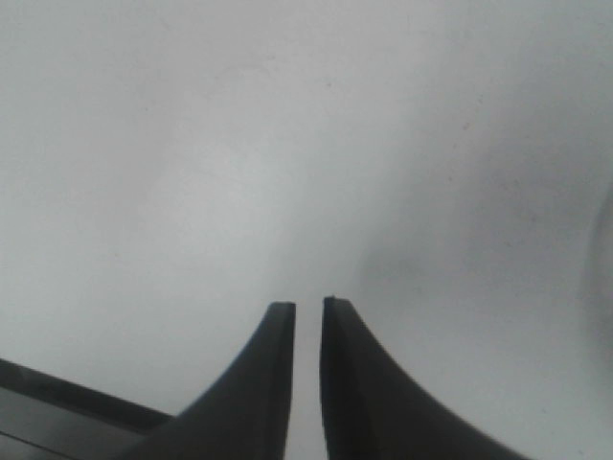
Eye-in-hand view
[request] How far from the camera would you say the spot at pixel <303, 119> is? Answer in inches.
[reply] I'd say 7.8 inches.
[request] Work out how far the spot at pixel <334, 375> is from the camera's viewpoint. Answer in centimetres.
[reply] Estimated at 9.6 centimetres.
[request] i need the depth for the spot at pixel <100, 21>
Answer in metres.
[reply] About 0.203 metres.
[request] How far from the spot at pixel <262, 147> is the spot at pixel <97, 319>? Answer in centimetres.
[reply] About 10.6 centimetres.
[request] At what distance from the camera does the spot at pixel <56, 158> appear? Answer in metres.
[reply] 0.209 metres or so.
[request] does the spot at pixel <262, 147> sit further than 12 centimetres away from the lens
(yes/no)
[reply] yes
